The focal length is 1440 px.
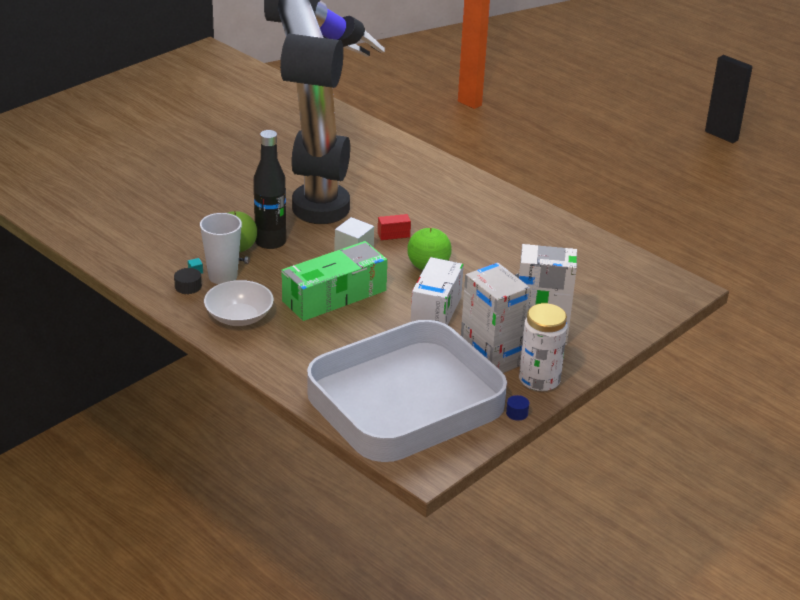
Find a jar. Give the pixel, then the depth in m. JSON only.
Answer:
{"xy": [543, 347], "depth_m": 2.344}

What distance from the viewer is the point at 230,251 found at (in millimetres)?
2584

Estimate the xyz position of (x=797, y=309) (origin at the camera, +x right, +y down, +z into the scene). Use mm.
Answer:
(1165, 28, 4211)

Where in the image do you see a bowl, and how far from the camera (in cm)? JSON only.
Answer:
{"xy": [238, 302], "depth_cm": 257.3}

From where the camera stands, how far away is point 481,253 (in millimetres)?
2742

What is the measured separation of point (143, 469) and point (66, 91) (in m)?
0.949

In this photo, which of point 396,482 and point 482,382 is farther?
point 482,382

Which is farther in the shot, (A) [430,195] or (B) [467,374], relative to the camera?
(A) [430,195]

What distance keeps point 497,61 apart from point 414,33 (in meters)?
0.390

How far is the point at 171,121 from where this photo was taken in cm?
312.9

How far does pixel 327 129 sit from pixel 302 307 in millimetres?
372

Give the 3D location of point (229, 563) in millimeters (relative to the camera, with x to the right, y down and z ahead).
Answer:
(-391, 604, 3296)

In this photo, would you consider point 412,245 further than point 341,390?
Yes

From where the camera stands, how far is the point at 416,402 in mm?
2363

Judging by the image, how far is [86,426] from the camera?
3671mm

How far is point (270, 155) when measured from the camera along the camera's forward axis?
2630mm

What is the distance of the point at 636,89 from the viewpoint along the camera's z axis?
17.546 feet

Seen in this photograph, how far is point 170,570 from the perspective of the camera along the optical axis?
3.271 metres

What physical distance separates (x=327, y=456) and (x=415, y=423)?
4.332 feet
